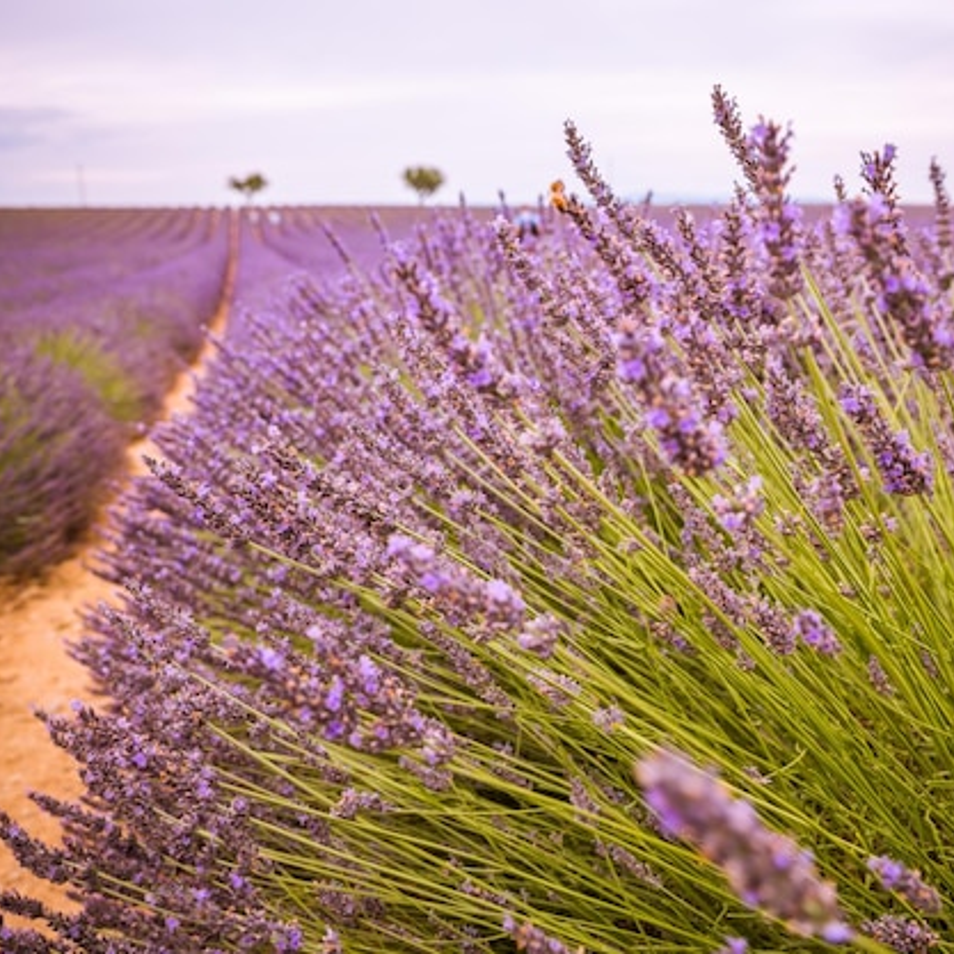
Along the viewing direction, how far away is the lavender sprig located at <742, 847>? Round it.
Approximately 18 cm.
